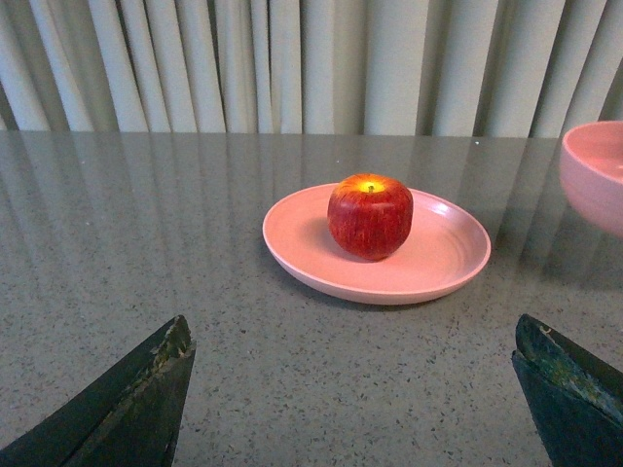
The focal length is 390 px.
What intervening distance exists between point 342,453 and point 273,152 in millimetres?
503

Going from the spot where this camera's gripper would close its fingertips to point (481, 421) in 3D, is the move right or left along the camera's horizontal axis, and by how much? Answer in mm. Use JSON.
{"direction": "right", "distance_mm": 82}

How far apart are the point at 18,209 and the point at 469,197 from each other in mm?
523

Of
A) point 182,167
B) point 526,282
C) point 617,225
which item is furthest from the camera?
point 182,167

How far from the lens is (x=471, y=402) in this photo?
21.7 centimetres

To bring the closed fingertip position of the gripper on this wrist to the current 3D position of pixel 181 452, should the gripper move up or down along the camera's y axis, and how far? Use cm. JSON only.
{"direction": "down", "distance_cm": 8.3}

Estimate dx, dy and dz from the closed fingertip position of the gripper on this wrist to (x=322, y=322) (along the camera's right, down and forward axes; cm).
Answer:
(-0.1, 3.7, 17.1)

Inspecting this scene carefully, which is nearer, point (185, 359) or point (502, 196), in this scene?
point (185, 359)

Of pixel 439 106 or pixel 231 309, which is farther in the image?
pixel 439 106

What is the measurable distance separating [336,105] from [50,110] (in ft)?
1.735

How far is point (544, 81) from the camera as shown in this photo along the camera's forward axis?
685mm

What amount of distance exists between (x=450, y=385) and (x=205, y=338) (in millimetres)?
156

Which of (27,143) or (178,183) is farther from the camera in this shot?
(27,143)

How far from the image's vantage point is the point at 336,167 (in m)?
0.566

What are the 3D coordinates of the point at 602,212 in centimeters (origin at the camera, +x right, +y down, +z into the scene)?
(19.8, -1.8, 26.2)

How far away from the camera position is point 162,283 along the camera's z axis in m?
0.311

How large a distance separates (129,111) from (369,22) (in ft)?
1.461

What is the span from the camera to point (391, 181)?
0.326 meters

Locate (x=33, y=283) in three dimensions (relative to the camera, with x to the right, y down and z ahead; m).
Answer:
(-0.222, 0.036, 0.308)

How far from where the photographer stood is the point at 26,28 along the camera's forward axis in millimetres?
637

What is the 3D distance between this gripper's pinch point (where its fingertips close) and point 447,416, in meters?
0.145

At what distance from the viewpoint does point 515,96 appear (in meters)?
0.682

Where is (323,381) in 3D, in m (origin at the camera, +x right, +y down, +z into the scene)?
(0.007, 0.084, 0.228)

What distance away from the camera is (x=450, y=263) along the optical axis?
331mm

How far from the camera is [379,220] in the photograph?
300 millimetres

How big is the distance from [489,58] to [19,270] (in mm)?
732

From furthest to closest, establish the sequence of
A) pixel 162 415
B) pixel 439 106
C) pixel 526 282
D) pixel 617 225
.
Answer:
pixel 439 106, pixel 526 282, pixel 617 225, pixel 162 415
